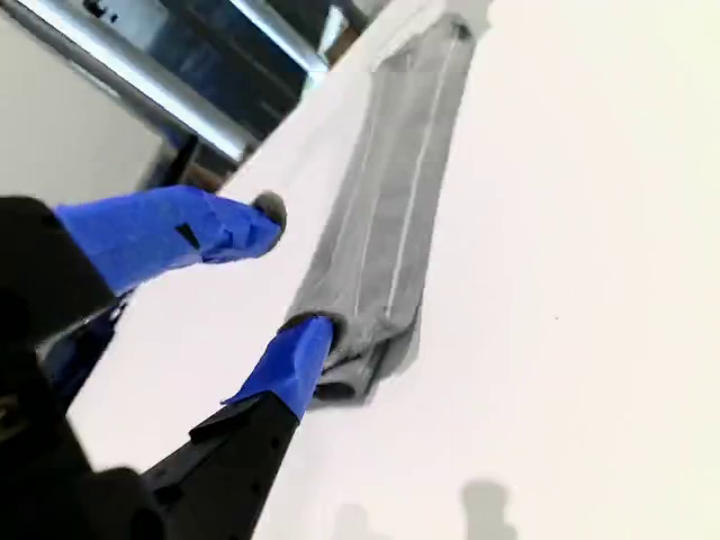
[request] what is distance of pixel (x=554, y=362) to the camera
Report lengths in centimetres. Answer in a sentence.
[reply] Relative to the camera, pixel (x=554, y=362) sits at a depth of 17.6 cm.
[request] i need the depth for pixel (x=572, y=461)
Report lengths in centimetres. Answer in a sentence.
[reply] Pixel (x=572, y=461) is at a depth of 15.5 cm.
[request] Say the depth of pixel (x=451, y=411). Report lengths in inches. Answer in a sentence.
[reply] In camera coordinates, pixel (x=451, y=411) has a depth of 7.8 in.
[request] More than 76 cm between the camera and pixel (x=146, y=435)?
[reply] No.
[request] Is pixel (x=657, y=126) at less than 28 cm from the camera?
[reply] Yes.
